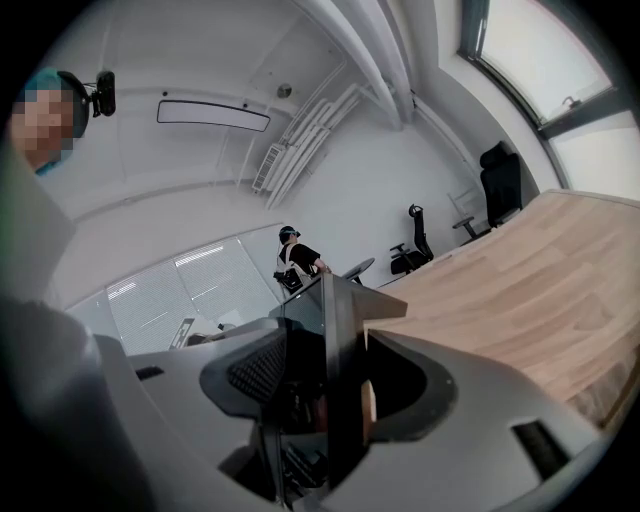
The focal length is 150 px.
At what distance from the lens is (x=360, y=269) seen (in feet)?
6.518

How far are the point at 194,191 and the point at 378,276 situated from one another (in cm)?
360.8

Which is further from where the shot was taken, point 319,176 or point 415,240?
point 319,176

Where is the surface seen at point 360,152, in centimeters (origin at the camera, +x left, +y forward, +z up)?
(-58.9, 209.1, 163.9)

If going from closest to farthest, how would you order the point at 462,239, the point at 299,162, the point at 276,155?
1. the point at 462,239
2. the point at 276,155
3. the point at 299,162

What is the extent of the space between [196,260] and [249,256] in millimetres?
818

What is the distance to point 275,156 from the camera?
6.640 ft

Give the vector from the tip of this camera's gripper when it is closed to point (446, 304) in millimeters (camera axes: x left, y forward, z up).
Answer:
(-391, 278, -98)

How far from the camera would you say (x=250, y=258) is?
235.2 cm

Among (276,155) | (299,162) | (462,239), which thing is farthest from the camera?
(299,162)

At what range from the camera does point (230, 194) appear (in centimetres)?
257.9

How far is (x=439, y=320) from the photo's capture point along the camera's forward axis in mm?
356

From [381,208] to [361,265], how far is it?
3.063ft

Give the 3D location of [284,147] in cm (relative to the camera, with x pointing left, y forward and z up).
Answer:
(61.8, 208.5, 173.8)

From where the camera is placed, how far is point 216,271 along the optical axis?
1.924 m

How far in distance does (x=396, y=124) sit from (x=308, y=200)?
1954mm

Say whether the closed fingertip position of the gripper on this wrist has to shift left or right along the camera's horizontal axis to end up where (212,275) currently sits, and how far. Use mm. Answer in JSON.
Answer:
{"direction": "left", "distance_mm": 1558}

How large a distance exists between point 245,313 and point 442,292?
222.4cm

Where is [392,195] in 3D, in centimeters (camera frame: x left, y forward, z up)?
(-102.9, 205.3, 90.1)

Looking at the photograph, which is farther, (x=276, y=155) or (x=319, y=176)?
(x=319, y=176)

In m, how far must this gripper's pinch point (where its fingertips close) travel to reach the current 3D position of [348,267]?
2.723

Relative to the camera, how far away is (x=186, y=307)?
4.827ft

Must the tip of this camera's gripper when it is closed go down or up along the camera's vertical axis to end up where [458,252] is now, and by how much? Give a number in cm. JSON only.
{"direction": "up", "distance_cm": 7.0}

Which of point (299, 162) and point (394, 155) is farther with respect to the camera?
point (299, 162)

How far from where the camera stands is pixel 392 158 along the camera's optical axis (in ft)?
6.153

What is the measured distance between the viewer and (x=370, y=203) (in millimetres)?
2263

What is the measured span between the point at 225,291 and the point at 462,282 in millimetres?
2399
